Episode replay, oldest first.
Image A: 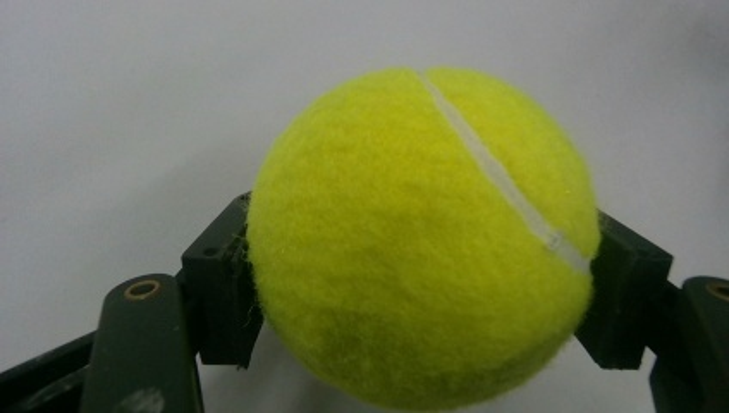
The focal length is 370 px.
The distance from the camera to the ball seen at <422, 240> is 0.056 meters.
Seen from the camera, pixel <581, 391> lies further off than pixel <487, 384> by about 0.060 meters.
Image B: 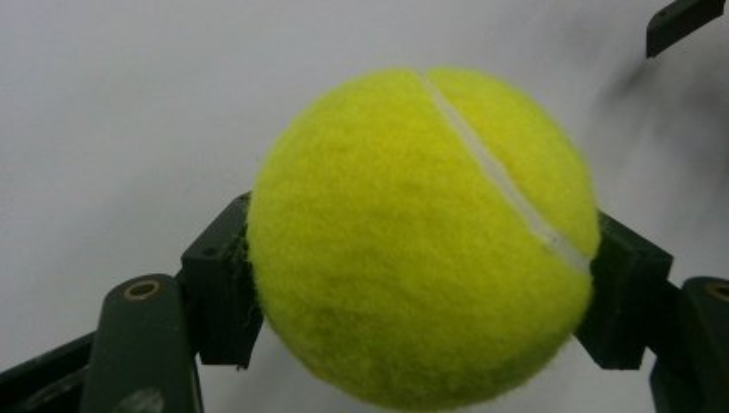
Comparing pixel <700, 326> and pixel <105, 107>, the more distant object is pixel <105, 107>.
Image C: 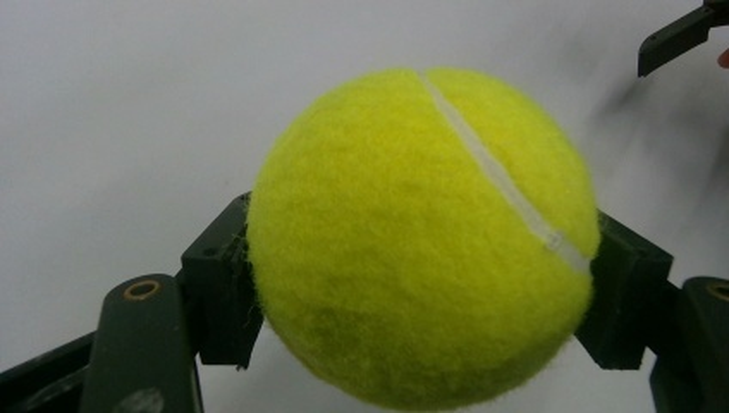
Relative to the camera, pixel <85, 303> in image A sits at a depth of 0.105 meters.
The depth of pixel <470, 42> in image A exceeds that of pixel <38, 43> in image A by 0.040 meters.
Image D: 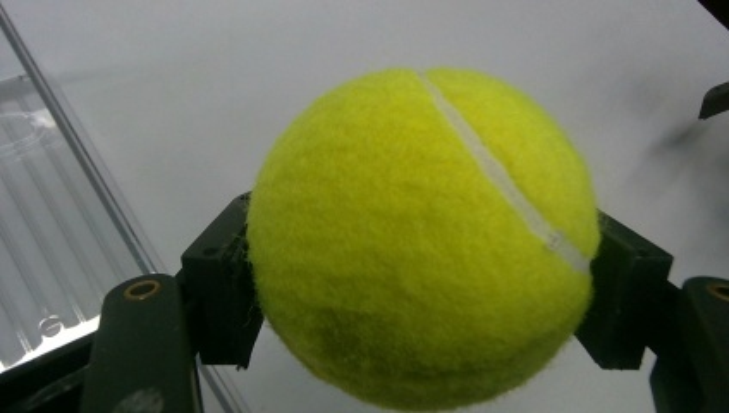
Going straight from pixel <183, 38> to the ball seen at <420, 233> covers 0.238 meters.
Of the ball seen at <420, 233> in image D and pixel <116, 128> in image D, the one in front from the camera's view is the ball seen at <420, 233> in image D.
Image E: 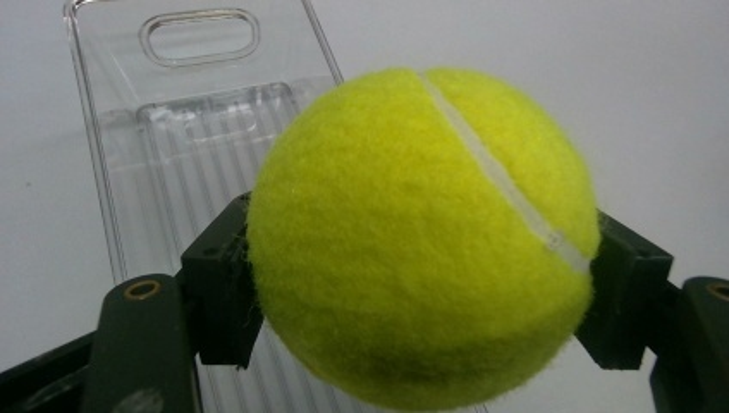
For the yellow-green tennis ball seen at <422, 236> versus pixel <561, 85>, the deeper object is pixel <561, 85>.
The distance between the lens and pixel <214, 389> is 0.183 meters.
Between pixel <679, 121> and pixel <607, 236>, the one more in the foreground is pixel <607, 236>.
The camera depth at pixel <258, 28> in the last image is 0.244 meters.
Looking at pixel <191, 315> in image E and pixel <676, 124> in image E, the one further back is pixel <676, 124> in image E.
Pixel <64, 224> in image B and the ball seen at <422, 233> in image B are 0.153 meters apart.
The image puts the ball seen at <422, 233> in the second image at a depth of 0.057 meters.
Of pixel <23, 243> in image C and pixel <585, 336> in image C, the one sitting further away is pixel <23, 243> in image C.
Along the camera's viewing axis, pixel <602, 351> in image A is 0.079 meters out.
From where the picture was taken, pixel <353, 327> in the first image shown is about 0.060 meters away.
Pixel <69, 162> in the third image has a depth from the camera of 0.165 meters.
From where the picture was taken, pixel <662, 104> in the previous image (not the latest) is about 0.336 meters away.
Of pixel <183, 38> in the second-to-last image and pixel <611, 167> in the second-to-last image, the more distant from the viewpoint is pixel <611, 167> in the second-to-last image.
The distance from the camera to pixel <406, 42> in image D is 0.277 meters.
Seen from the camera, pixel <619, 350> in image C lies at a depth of 0.077 meters.
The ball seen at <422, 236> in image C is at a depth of 0.057 meters.
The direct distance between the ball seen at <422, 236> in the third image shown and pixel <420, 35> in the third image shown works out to 0.223 meters.
